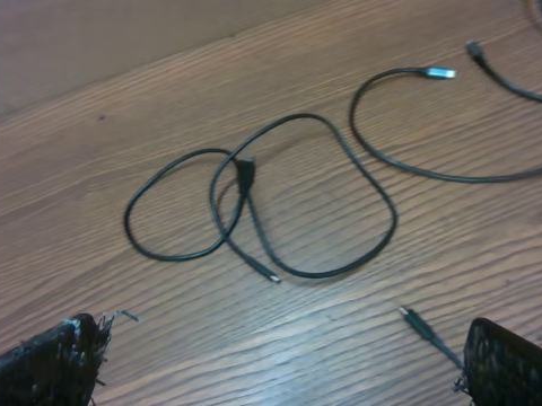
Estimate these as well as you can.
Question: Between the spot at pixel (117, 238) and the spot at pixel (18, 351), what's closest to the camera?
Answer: the spot at pixel (18, 351)

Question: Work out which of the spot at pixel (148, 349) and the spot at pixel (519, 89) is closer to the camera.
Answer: the spot at pixel (148, 349)

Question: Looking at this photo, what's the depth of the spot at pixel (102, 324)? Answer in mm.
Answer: 328 mm

